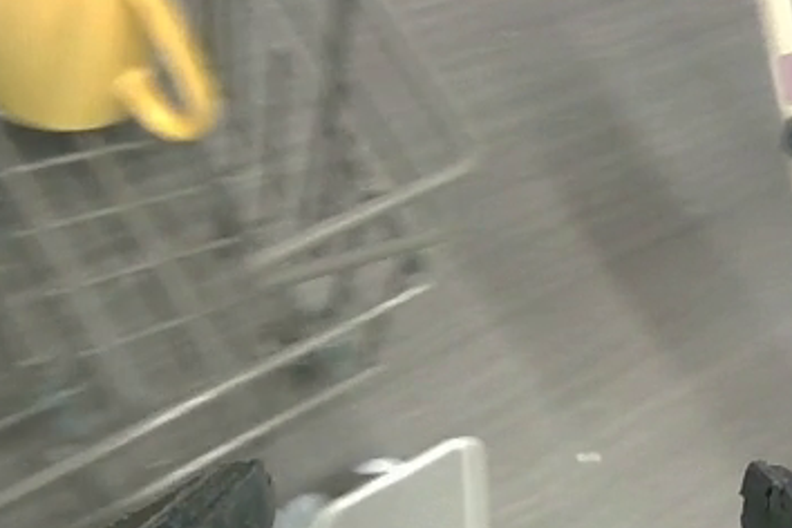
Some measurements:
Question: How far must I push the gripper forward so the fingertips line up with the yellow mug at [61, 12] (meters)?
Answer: Roughly 0.227 meters ahead of the tips.

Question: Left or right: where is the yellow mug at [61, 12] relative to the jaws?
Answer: Confirmed: left.

